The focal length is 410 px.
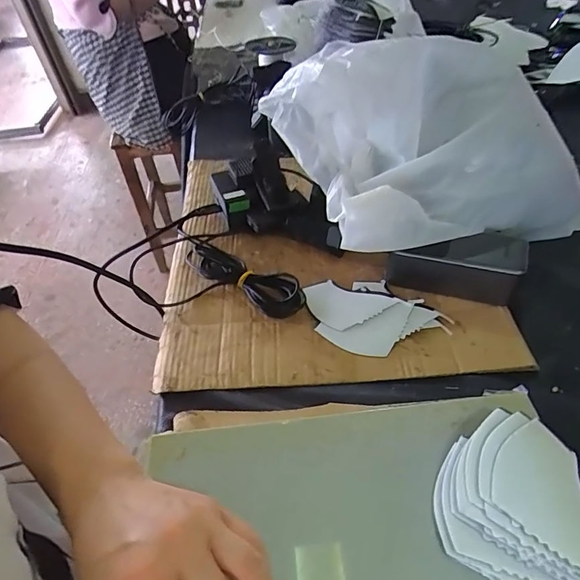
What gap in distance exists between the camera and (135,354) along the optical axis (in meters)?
1.292

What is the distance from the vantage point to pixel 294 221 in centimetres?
51.7

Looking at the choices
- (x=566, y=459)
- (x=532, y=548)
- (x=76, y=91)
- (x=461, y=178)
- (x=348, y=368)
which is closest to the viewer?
(x=532, y=548)

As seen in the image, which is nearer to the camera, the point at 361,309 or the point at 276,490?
the point at 276,490

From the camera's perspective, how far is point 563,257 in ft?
1.565

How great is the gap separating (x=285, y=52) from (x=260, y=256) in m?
0.483

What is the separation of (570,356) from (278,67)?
65.8 centimetres

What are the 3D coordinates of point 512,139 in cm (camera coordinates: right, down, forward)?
(23.8, -15.6, 46.1)

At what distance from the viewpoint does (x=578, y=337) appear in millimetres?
399

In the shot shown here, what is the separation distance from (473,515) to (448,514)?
1.5cm

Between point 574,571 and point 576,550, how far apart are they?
1.1 centimetres

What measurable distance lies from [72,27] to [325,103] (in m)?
0.955

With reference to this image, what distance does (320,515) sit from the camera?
0.257 meters

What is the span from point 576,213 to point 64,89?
8.883 feet

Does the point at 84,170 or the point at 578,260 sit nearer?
the point at 578,260

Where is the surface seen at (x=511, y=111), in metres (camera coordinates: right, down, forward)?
(0.245, -0.193, 0.480)

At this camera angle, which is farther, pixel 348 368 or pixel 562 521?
pixel 348 368

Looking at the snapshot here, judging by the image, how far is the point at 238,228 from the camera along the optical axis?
528mm

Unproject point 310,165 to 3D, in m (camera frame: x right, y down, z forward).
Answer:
(0.022, -0.131, 0.467)

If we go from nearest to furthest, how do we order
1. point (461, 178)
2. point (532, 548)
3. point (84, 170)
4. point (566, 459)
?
point (532, 548) < point (566, 459) < point (461, 178) < point (84, 170)

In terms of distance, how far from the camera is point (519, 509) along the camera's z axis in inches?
8.92

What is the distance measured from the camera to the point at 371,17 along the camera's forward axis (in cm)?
77.1

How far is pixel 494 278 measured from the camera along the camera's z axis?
0.409 metres
